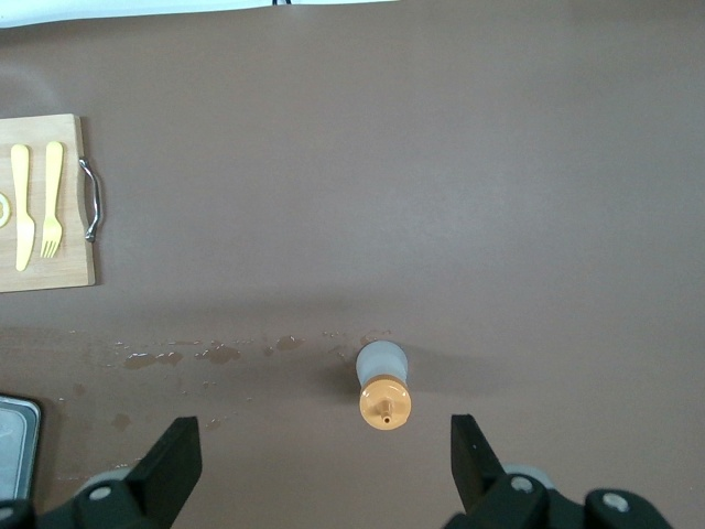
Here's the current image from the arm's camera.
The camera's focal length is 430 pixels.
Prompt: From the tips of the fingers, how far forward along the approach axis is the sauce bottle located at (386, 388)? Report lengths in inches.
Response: Depth-wise, along the approach, the sauce bottle located at (386, 388) lies in front of the fingers by 10.3 inches.

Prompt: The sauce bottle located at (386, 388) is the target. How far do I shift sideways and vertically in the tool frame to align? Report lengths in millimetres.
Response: The sideways and vertical offset from the gripper's axis to the sauce bottle located at (386, 388) is 45 millimetres right and 96 millimetres down.

